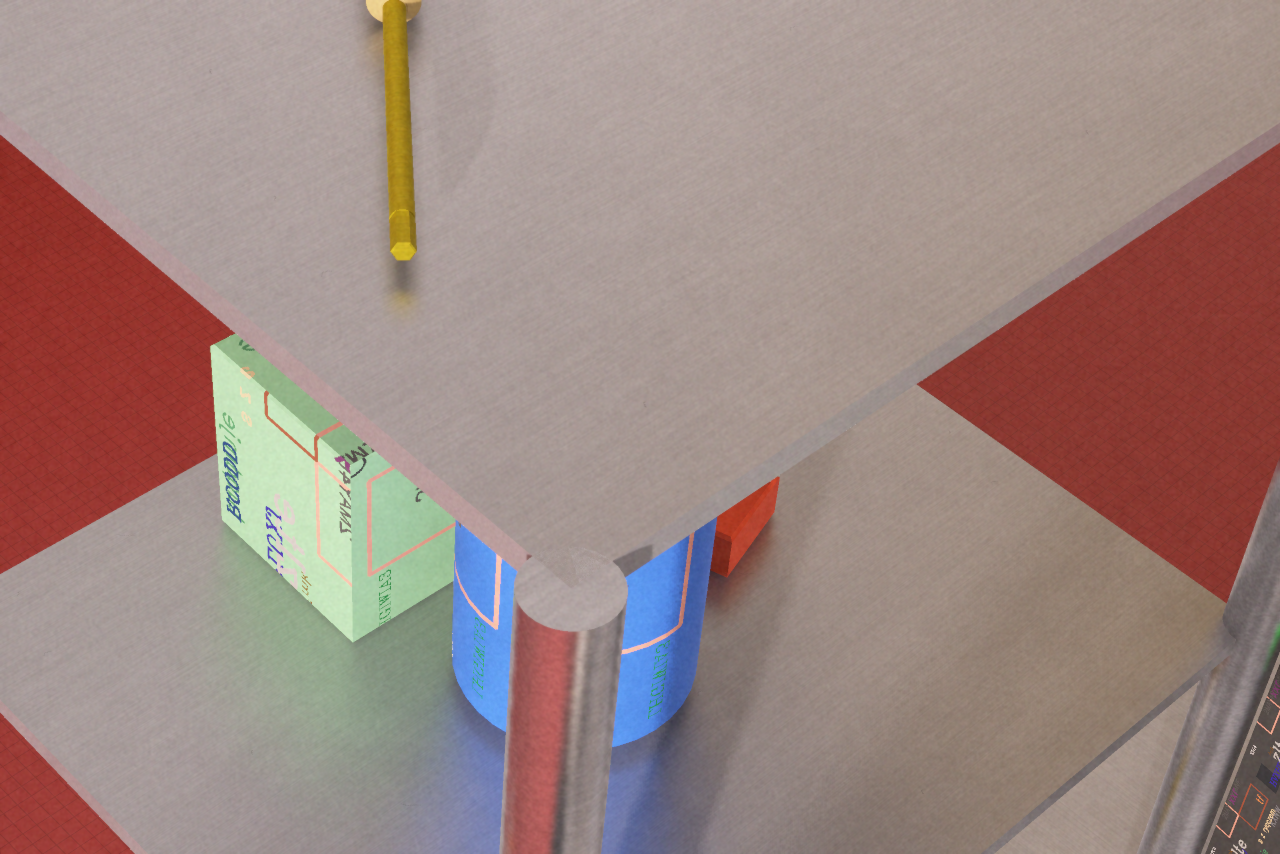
the camera and the surface at 800,686 more than 160 cm apart?
Answer: Nope.
When you look at this picture and think about how far things are from the camera, which would you say is nearer, the surface at 1149,833 or the surface at 55,473?
Answer: The surface at 1149,833.
Is the surface at 425,379 or the surface at 1172,714 the nearer one?
Answer: The surface at 425,379.
From the surface at 393,394, how far is the surface at 425,379?
Answer: 0.7 cm.
What distance is the surface at 393,394 from the camera at?
Answer: 45.1 cm.
Based on this photo, what's the distance between the surface at 1172,714 and the surface at 1149,833?
Answer: 22.2 cm.
The surface at 326,429 is how far from the camera?
Answer: 67.0 cm.
